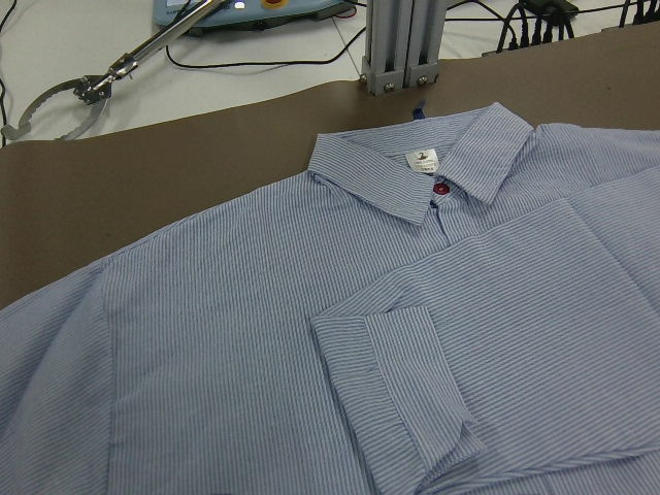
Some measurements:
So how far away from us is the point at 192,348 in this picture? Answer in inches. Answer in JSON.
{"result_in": 12.7}

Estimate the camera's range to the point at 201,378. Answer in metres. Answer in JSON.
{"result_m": 0.307}

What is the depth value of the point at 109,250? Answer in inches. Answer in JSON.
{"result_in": 14.5}

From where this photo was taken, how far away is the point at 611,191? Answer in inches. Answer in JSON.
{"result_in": 15.1}

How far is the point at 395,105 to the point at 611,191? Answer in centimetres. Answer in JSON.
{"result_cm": 19.5}

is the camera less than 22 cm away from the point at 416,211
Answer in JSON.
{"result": false}

